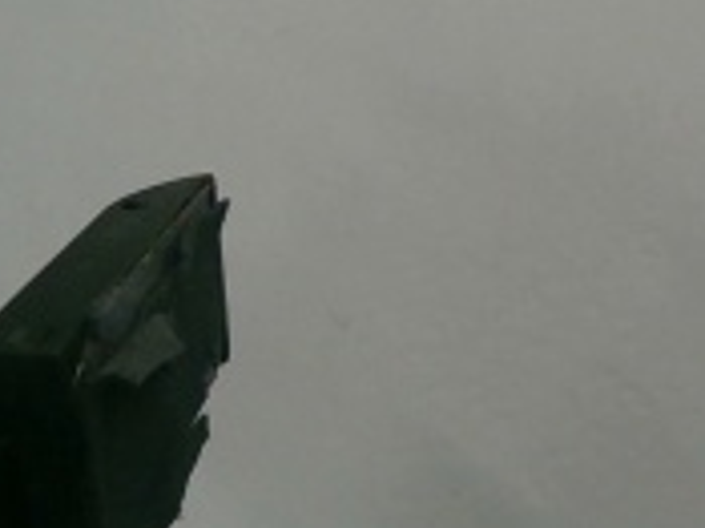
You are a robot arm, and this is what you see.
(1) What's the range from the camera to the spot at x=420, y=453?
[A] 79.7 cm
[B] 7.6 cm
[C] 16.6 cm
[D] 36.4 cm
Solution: [C] 16.6 cm
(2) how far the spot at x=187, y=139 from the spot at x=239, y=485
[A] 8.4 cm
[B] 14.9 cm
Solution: [A] 8.4 cm
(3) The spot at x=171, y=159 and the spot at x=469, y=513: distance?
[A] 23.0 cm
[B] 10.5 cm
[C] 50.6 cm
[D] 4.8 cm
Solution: [B] 10.5 cm
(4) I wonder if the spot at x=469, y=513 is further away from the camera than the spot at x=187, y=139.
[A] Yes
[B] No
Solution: [B] No
